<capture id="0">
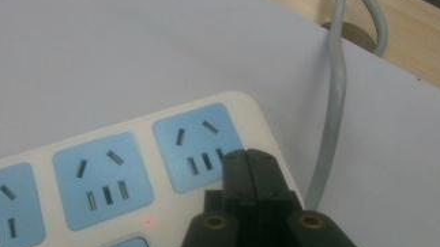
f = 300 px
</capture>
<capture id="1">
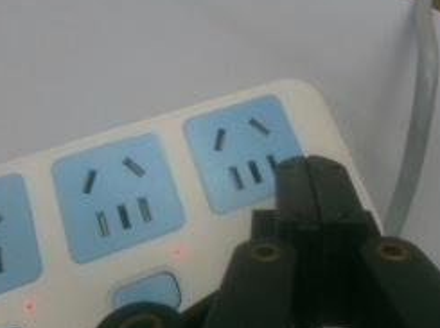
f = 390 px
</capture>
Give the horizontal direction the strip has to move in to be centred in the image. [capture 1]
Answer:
right
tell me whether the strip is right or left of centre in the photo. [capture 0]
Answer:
left
